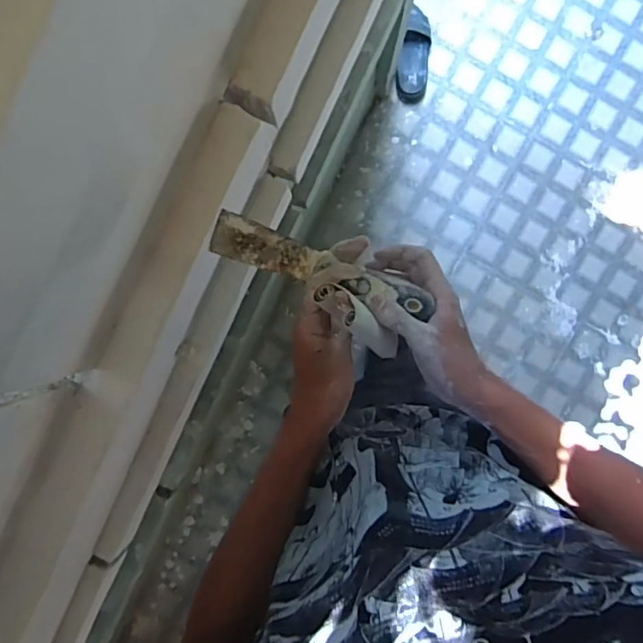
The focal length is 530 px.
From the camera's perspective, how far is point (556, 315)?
152.2cm

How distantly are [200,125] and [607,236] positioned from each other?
4.624 ft

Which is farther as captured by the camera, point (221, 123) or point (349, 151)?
point (349, 151)

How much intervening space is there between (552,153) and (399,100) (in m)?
0.460

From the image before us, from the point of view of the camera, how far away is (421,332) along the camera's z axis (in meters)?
0.426

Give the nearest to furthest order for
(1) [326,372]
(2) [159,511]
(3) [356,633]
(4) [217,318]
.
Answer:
(3) [356,633]
(1) [326,372]
(4) [217,318]
(2) [159,511]

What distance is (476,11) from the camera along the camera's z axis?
1.529 meters

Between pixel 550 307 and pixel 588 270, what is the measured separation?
15.2 cm

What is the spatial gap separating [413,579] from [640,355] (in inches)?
58.78

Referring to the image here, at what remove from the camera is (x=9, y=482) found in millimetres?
414

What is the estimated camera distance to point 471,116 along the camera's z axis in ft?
4.992

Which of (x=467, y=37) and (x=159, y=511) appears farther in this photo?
(x=467, y=37)

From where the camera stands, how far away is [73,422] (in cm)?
46.8

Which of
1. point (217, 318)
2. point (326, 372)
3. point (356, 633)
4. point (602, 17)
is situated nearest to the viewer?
point (356, 633)

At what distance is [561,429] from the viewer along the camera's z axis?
1.454 ft

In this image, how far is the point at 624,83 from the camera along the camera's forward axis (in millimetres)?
1493

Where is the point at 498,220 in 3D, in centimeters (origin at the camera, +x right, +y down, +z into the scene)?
(51.3, -29.3, 152.6)

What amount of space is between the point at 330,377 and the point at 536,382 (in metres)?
1.267

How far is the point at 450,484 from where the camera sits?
0.404 m

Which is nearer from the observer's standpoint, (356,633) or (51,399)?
(356,633)

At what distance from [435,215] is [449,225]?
49 mm

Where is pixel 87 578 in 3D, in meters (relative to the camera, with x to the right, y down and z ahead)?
(-0.328, 0.361, 0.740)

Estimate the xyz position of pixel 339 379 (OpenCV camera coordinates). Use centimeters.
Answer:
(1.5, 4.7, 43.1)
